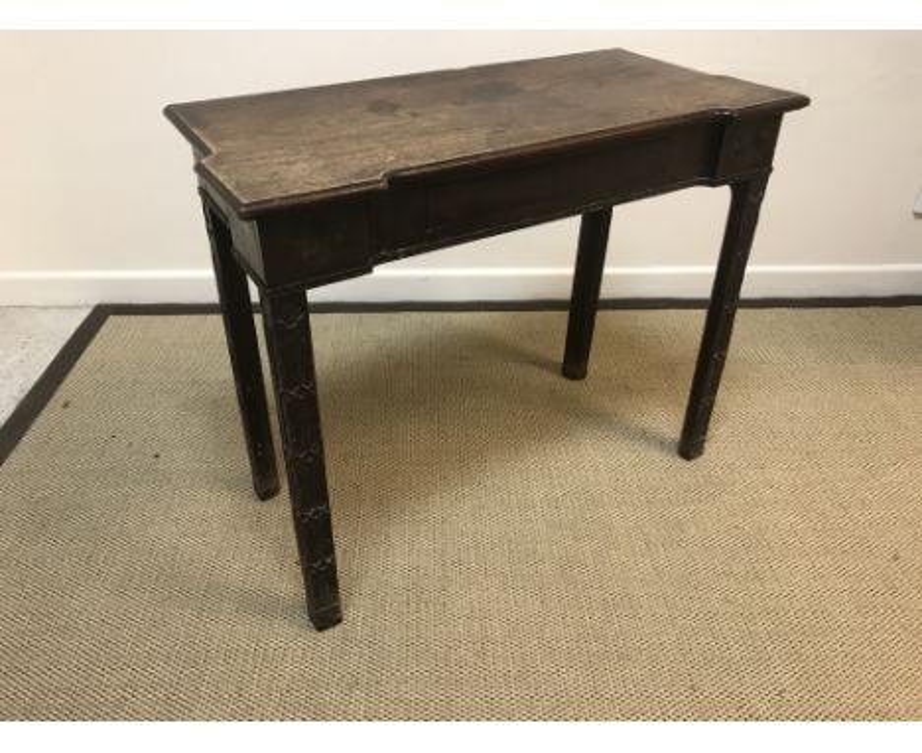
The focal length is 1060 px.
Verify: the table apron seen at column 489, row 198 has smaller depth from the camera than point column 584, row 464. Yes or no? -> yes
The wooden side table seen at column 456, row 192 nearer to the lens than point column 481, row 647? Yes or no? -> yes
Check which of point column 337, row 261 and point column 911, row 525 is farther from the camera. -> point column 911, row 525
From point column 584, row 464, how far is the table apron seen at column 489, row 198, in feet? Round it. Don't use digits. -> three feet
Give an estimate of the distance between point column 911, row 525 and point column 337, row 261. [feet] Round it. Don't use digits. -> five feet
For the log: distance between point column 481, row 647 and the wooden side table seen at column 456, row 192, in feet? Round it. Don't use digits. -> three feet
